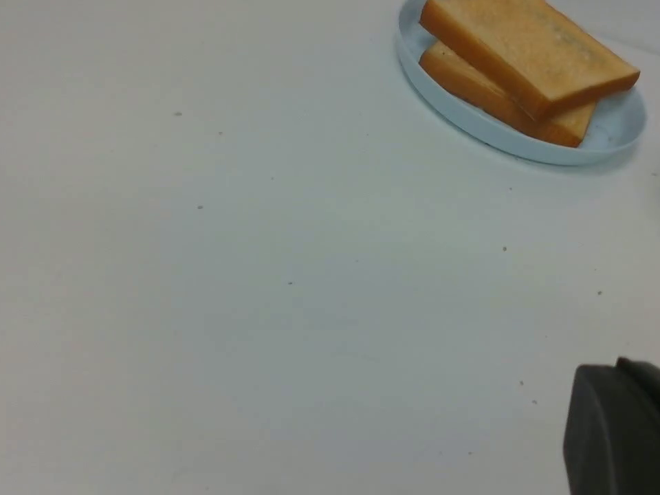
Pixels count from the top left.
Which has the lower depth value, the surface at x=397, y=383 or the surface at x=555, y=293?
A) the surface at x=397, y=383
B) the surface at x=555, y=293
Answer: A) the surface at x=397, y=383
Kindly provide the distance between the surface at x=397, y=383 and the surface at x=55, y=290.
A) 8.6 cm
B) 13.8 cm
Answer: B) 13.8 cm
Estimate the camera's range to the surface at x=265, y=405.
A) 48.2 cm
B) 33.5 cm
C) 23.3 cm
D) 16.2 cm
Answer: C) 23.3 cm
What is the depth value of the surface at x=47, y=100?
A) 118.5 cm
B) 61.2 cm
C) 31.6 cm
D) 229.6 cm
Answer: C) 31.6 cm
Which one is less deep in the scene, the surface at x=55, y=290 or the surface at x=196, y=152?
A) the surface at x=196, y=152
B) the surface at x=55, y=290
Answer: B) the surface at x=55, y=290
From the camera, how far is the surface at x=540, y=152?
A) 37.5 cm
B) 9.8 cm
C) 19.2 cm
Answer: A) 37.5 cm
